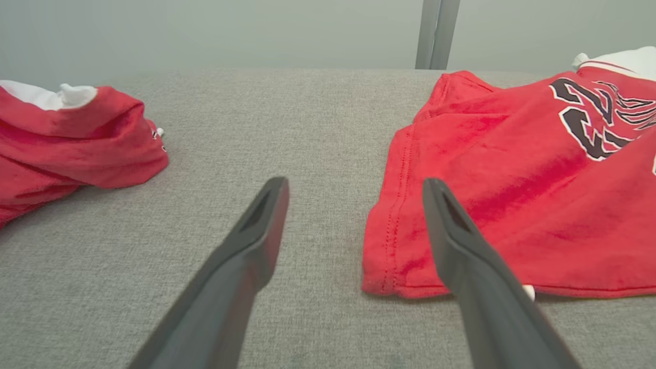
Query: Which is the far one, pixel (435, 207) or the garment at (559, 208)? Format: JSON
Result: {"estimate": "garment at (559, 208)"}
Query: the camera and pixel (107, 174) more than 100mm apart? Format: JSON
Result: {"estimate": true}
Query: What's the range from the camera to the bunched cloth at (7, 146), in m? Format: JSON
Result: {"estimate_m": 0.210}
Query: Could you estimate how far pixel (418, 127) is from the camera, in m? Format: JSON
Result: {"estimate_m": 0.268}
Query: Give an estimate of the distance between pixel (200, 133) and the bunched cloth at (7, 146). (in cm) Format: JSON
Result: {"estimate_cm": 12.8}
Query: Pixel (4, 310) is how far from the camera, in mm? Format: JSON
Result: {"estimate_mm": 185}
